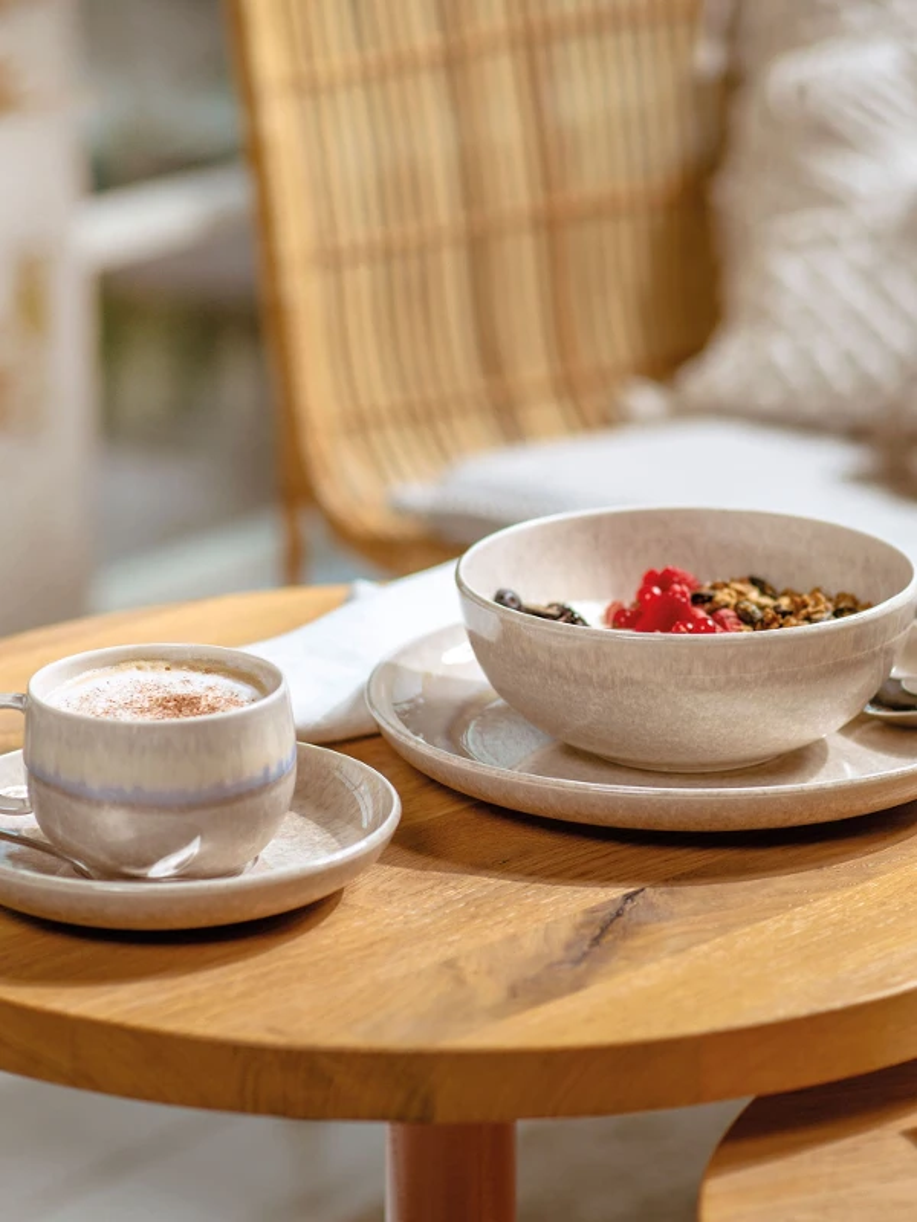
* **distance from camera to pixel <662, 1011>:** 29.6 inches
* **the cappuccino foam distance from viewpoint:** 31.9 inches
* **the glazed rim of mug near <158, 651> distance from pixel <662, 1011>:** 8.3 inches
